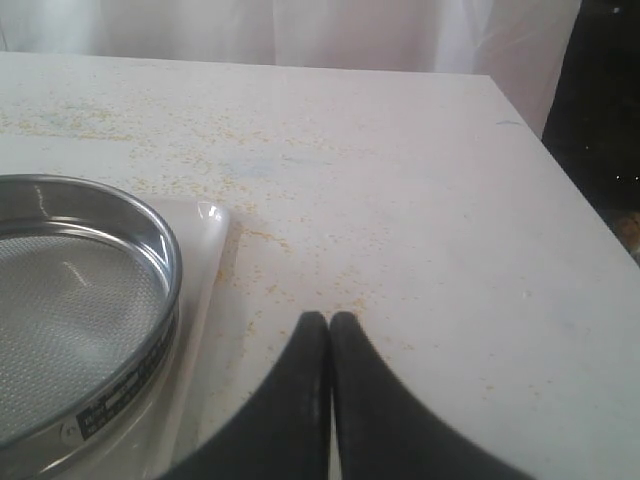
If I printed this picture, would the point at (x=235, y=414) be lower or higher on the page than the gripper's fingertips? lower
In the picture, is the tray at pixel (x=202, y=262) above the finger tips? yes
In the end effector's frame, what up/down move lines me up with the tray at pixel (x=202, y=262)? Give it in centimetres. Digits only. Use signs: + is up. -8.1
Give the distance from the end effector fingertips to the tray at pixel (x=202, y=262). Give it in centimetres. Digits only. 25.4
